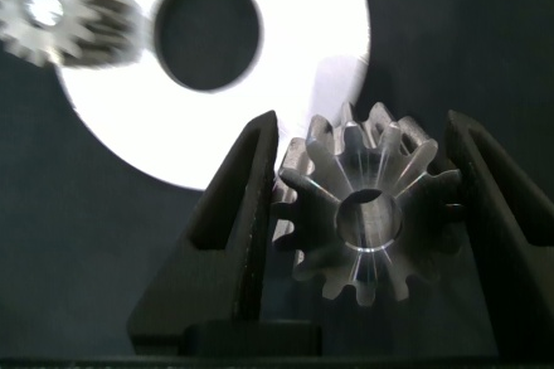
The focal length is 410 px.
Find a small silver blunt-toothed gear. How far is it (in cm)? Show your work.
Pixel: (363, 207)
Edge pixels: (362, 304), (369, 116)
Size in pixels = sqrt((369 - 362)^2 + (304 - 116)^2) = 188 px
Real size ≈ 4.8 cm
Depth = focal length * real size / size in pixels = 410 * 4.8 / 188 = 10.5 cm
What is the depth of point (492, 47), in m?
0.178
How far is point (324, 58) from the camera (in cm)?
17.5
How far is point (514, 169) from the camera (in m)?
0.093
